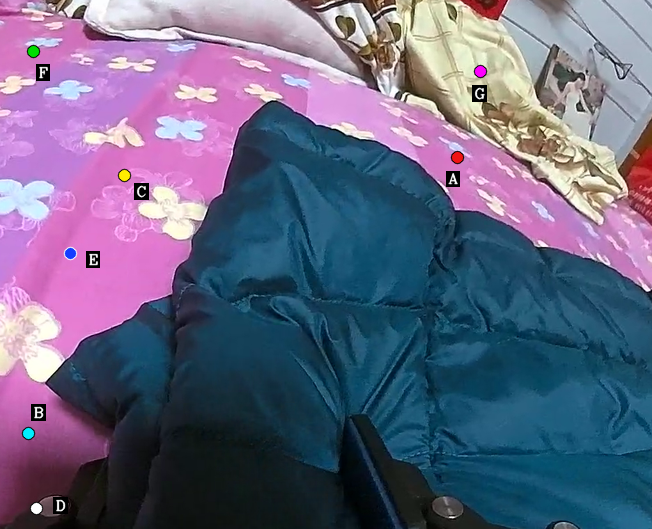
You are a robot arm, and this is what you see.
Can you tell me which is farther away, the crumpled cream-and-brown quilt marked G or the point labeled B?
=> crumpled cream-and-brown quilt marked G
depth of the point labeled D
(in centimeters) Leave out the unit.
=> 5.7
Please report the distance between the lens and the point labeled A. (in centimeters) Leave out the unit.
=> 47.4
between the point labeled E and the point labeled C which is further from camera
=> point labeled C
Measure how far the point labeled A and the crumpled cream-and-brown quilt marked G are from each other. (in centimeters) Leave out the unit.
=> 47.6
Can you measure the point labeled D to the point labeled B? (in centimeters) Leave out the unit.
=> 6.5
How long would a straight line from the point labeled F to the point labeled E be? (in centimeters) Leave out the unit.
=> 31.4
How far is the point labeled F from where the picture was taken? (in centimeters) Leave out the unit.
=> 31.8
